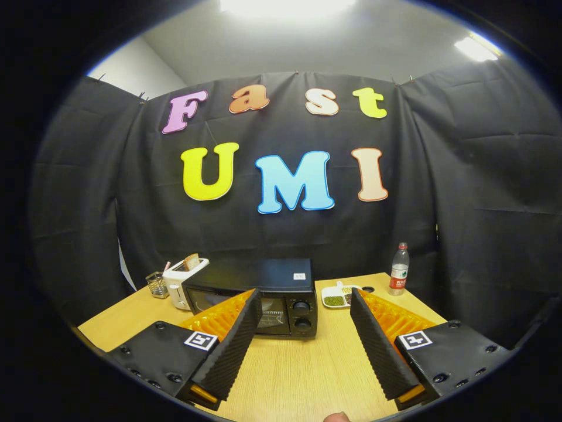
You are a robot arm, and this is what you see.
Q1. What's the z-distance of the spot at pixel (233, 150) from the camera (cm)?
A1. 87.3 cm.

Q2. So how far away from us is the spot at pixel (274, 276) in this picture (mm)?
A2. 467 mm.

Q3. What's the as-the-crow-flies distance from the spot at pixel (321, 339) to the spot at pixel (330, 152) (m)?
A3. 0.881 m.

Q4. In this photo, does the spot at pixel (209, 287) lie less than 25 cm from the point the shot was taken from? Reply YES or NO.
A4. NO.

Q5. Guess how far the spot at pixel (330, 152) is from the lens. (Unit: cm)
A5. 86.3 cm.

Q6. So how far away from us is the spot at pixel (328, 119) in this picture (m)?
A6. 0.862 m.

